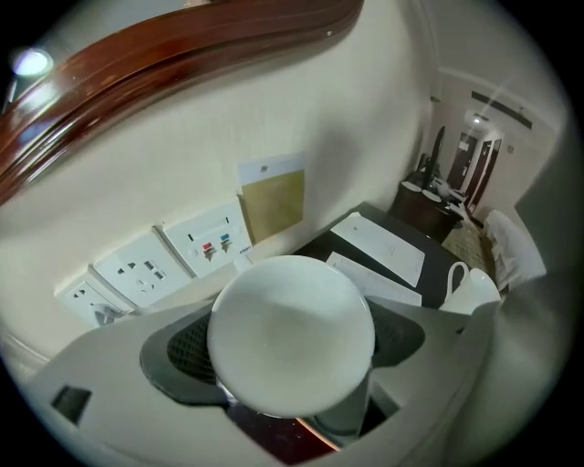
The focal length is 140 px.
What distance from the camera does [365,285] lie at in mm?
206

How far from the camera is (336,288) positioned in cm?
9.3

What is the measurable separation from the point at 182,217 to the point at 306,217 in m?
0.197

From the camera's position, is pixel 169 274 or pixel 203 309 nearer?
pixel 203 309

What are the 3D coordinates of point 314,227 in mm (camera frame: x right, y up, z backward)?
(56, 7, -295)

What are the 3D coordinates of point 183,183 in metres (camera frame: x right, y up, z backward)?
(-0.099, 0.044, -0.107)

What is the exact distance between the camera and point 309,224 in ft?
0.911

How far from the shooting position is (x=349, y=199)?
345 mm

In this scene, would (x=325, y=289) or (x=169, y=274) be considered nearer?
(x=325, y=289)

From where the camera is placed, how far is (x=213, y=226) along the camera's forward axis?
0.144 meters

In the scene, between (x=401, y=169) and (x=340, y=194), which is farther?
(x=401, y=169)

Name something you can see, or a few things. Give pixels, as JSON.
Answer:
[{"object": "white cup", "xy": [289, 333]}]

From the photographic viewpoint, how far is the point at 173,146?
0.086m

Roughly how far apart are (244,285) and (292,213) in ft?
0.515

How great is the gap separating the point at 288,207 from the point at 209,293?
0.615 feet

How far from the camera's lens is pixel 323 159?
0.210m

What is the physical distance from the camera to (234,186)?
14.4cm

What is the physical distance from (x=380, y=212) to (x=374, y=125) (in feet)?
0.809
